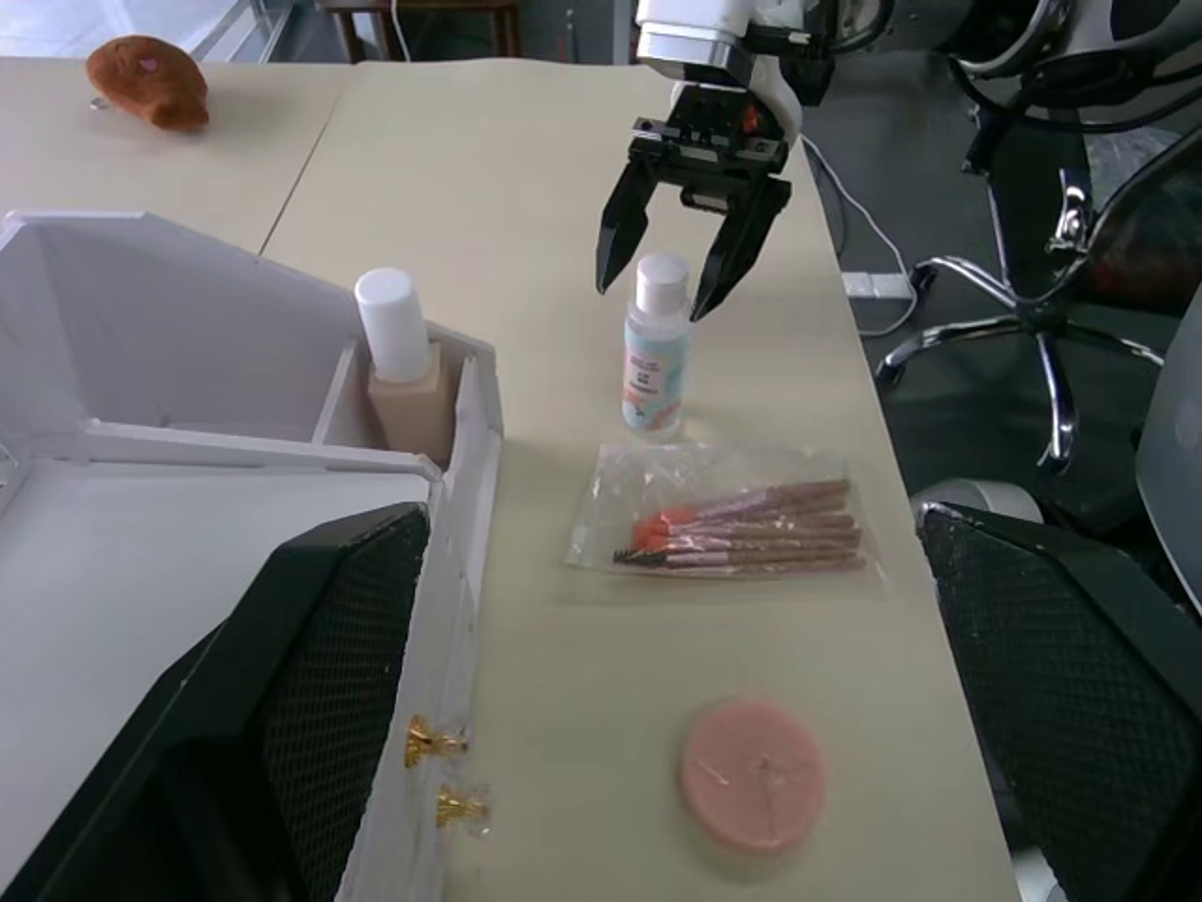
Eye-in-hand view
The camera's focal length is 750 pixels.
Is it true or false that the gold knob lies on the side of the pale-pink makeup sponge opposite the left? False.
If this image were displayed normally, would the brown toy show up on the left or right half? Left.
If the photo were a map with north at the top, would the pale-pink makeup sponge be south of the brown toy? Yes.
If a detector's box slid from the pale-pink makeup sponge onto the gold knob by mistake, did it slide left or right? Left.
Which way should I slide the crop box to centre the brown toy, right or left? Left.
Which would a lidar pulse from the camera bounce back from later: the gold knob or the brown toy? The brown toy.
